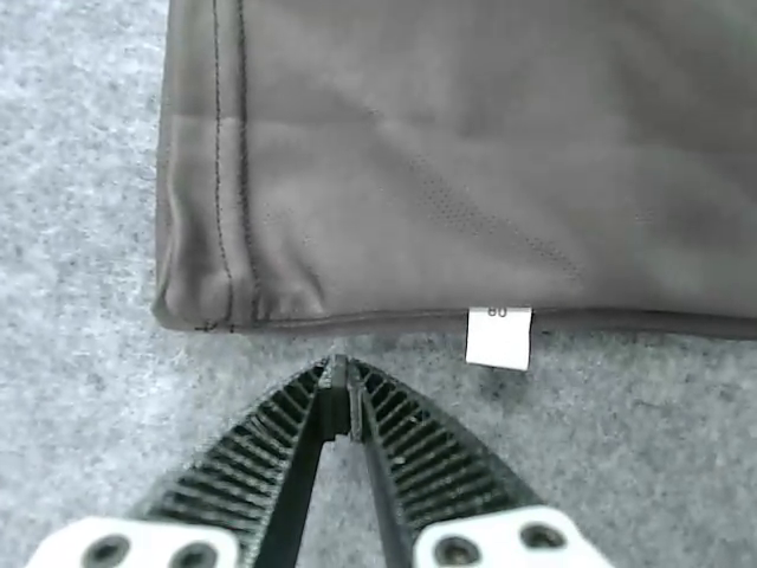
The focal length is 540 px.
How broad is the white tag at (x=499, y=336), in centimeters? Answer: Maybe 1.4 centimeters.
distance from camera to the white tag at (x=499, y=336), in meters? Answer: It's roughly 0.126 meters from the lens.
